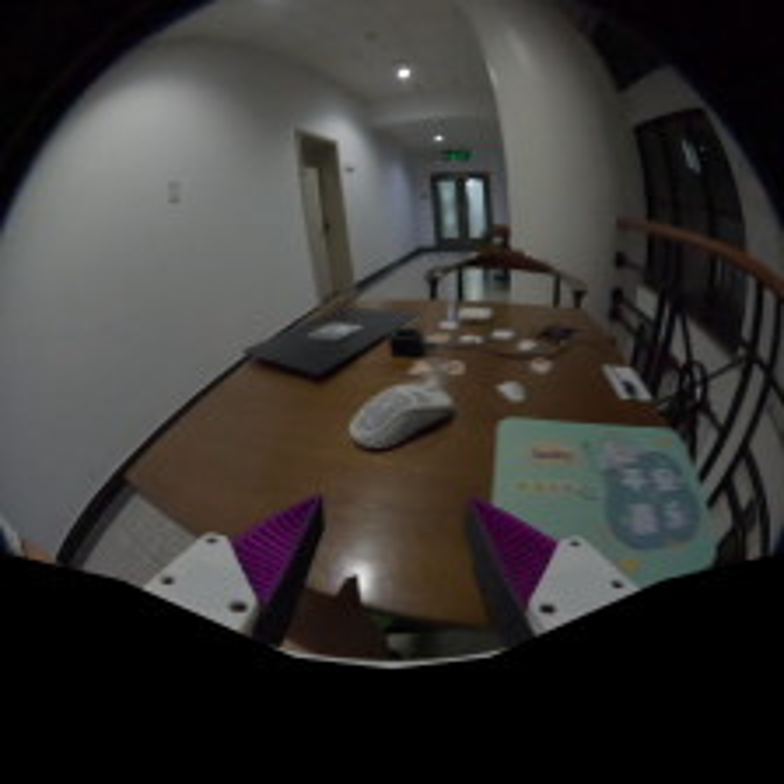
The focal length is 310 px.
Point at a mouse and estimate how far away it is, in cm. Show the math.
Pixel: (400, 411)
Endpoints: (352, 437), (440, 393)
Span in pixels = sqrt((440 - 352)**2 + (437 - 393)**2) = 98 px
True span ~ 10.9 cm
Depth = focal length * true span / span in pixels = 310 * 10.9 / 98 = 34.5 cm
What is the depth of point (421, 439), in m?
0.324
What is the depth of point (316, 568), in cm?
20.5
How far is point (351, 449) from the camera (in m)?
0.321
